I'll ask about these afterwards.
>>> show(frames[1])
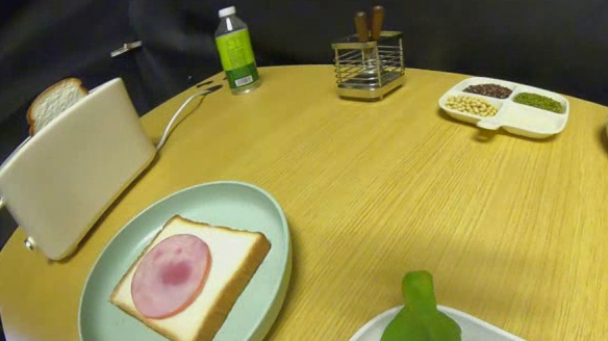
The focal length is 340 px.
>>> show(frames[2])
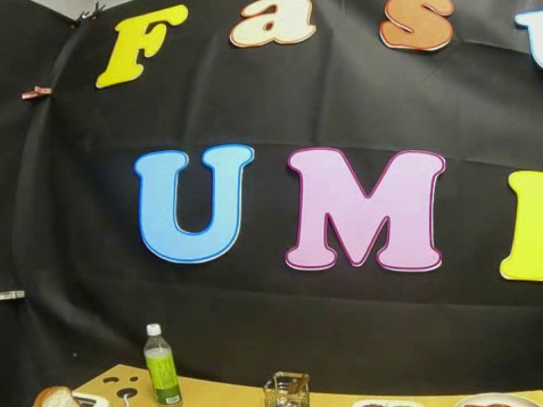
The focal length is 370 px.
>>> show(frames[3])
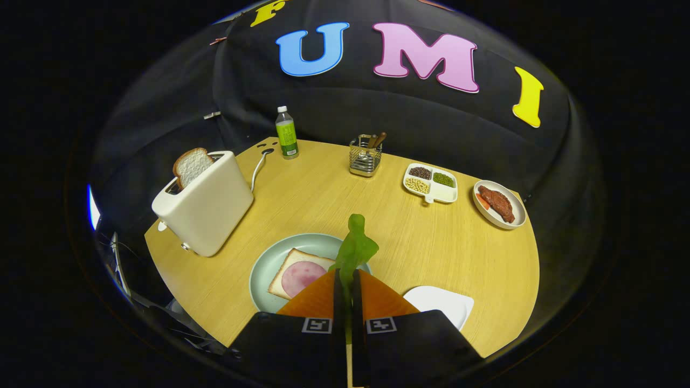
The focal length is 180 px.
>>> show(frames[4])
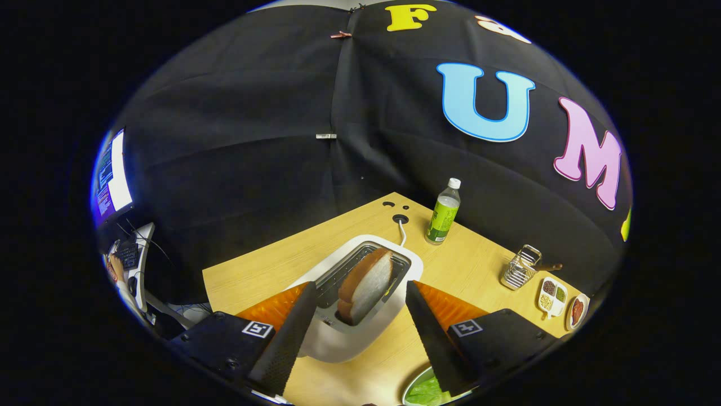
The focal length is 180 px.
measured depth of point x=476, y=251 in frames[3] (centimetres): 29.7
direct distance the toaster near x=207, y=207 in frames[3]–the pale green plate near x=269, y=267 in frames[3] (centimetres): 17.2
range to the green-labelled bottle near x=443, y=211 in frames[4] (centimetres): 43.7
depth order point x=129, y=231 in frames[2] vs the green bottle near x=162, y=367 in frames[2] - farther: point x=129, y=231 in frames[2]
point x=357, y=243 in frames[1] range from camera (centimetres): 25.1
